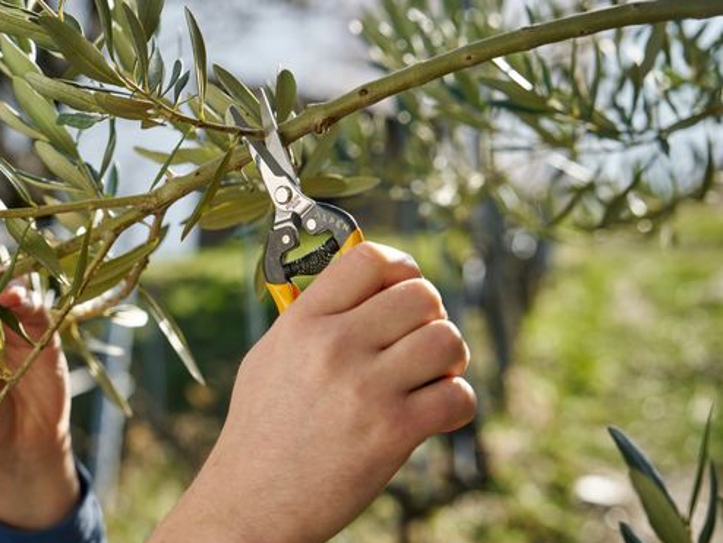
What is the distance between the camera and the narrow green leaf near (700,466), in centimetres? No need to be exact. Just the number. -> 70
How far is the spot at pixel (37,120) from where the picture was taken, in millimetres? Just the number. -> 693
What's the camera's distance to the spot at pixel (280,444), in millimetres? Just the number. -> 637
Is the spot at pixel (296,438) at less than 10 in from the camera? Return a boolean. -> False
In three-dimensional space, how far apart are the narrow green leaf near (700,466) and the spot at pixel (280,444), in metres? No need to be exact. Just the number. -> 0.20
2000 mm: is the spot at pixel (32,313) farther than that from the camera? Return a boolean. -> False
